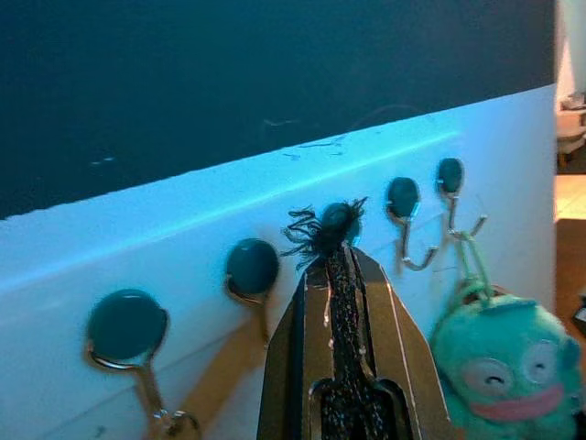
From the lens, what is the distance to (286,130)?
14.1 centimetres

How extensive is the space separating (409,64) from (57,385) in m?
0.192

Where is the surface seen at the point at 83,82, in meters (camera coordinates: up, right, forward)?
(0.037, -0.057, 0.101)

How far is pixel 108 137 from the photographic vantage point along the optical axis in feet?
0.345

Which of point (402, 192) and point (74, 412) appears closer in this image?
point (74, 412)

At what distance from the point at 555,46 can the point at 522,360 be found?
0.261m

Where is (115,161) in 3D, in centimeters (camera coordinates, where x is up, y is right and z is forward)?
(1.6, -5.1, 10.6)

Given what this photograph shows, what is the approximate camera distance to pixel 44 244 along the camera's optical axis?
0.318 feet

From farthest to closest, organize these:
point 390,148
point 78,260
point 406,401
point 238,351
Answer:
point 390,148, point 238,351, point 78,260, point 406,401

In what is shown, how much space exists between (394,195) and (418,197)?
0.059ft

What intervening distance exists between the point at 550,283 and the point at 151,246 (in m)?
0.343

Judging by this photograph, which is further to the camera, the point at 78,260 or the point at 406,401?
the point at 78,260

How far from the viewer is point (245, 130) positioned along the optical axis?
0.430 feet

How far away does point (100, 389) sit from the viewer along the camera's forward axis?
10.5 centimetres

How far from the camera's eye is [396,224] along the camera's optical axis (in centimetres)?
18.0

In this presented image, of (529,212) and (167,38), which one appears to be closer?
(167,38)

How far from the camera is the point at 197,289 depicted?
120 mm

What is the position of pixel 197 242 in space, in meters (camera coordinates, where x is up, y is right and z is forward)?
(-0.008, -0.031, 0.120)

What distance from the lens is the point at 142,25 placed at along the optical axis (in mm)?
108

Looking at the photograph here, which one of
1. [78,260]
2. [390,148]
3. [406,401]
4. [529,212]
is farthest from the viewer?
[529,212]

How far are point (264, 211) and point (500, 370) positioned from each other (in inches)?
5.91

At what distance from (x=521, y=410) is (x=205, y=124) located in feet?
0.674

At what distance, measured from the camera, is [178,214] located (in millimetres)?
117
